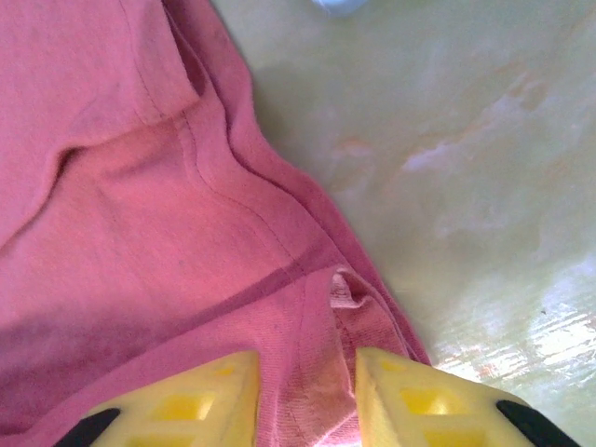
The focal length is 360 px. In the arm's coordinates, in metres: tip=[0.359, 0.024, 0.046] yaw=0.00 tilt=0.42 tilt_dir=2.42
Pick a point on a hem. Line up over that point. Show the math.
Hem: pixel (345, 298)
Going straight down, the gripper lands at: (316, 351)
Error right in the picture ≈ 0.005 m
Error up in the picture ≈ 0.010 m
Picture right, in the arm's axes = (cos(yaw), sin(yaw)) = (cos(0.00), sin(0.00)) = (1.000, 0.000)
Picture up, in the arm's axes = (-sin(yaw), cos(yaw)) = (0.000, 1.000)
Move = error right × picture right + error up × picture up = 0.005 × (1.000, 0.000) + 0.010 × (0.000, 1.000) = (0.005, 0.010) m
New position = tip + move = (0.359, 0.024) + (0.005, 0.010) = (0.364, 0.034) m
Length of the move = √(0.005² + 0.010²) = 0.011 m
Lined up already (within 0.02 m)? 0.011 < 0.02, so yes
